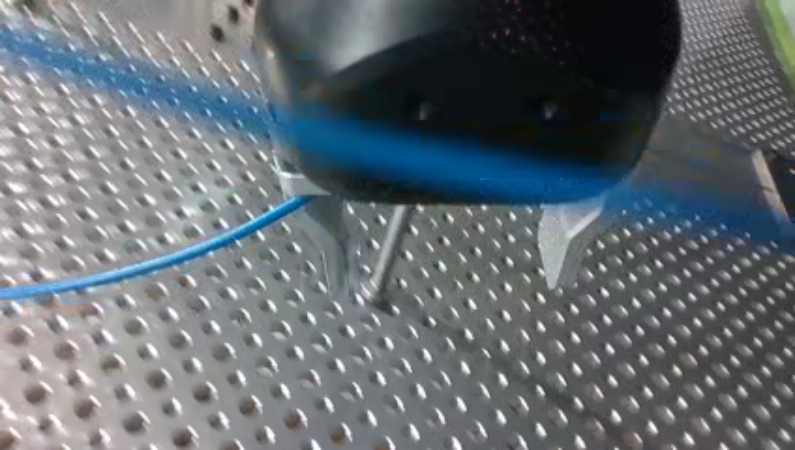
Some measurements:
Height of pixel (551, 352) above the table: 0mm
